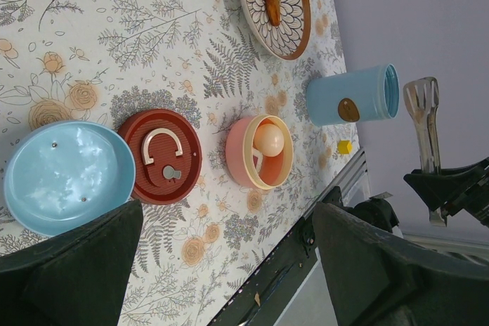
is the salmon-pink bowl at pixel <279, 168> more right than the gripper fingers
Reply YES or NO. YES.
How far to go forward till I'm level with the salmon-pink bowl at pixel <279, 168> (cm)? Roughly 24.4 centimeters.
